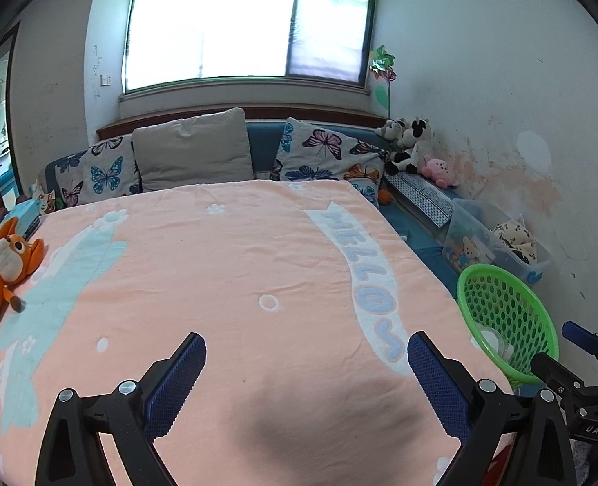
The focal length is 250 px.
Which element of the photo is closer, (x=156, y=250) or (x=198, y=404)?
(x=198, y=404)

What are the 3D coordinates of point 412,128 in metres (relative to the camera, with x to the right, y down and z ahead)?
(0.637, -0.662, 1.224)

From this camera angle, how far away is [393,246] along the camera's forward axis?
445mm

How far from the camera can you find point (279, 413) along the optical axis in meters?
0.20

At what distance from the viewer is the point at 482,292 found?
43.4 cm

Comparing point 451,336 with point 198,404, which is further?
point 451,336

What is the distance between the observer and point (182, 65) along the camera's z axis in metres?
1.48

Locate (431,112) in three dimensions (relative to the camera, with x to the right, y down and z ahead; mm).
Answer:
(794, -816, 1227)

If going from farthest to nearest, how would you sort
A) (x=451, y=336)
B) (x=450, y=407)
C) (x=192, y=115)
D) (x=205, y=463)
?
1. (x=192, y=115)
2. (x=451, y=336)
3. (x=205, y=463)
4. (x=450, y=407)

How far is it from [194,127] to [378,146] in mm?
1027

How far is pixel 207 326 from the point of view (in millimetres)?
274

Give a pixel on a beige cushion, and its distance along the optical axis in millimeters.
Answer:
(190, 149), 1076 millimeters

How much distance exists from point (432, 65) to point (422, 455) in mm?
1768

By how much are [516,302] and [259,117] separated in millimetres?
1587

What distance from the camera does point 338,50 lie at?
167.4 centimetres

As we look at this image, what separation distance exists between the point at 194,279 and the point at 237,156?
3.188 ft

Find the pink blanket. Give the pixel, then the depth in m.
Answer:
(231, 297), 0.315 m

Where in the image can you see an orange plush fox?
[7,264]

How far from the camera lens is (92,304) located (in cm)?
27.1

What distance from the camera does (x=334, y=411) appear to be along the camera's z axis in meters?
0.20
